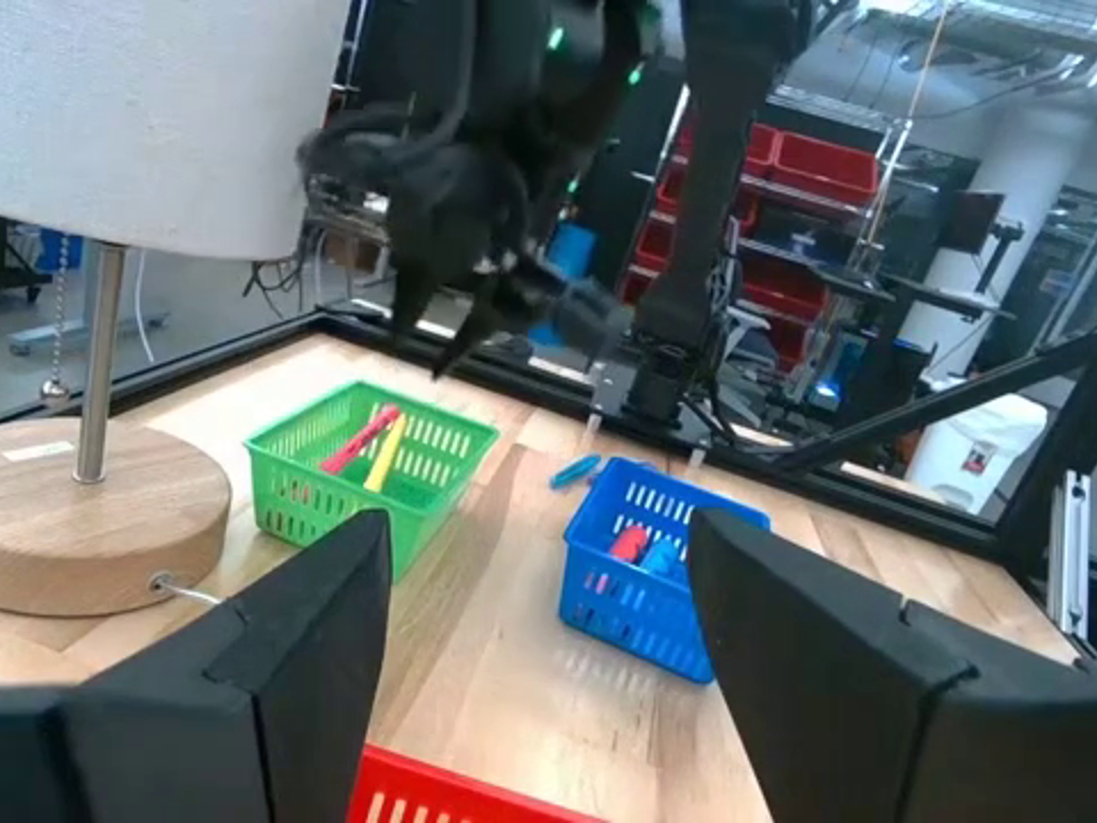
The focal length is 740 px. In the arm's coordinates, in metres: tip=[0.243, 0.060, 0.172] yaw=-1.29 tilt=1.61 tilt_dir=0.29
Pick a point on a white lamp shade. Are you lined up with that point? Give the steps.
White lamp shade: pixel (103, 117)
Spot straight below the gripper: below the image
Error right in the image ~ -0.158 m
Error up in the image ~ 0.182 m
Image right, in the arm's axes = (cos(yaw), sin(yaw)) = (cos(-1.29), sin(-1.29)) = (0.277, -0.961)
Image up, in the arm's axes = (-sin(yaw), cos(yaw)) = (0.961, 0.277)
Move = error right * image right + error up * image up = -0.158 * (0.277, -0.961) + 0.182 * (0.961, 0.277) = (0.131, 0.202) m
Goal = tip + move = (0.243, 0.060) + (0.131, 0.202) = (0.374, 0.262) m
Length of the move = sqrt(0.131**2 + 0.202**2) = 0.241 m
Lined up (within 0.02 m)? 0.241 >= 0.02, so no
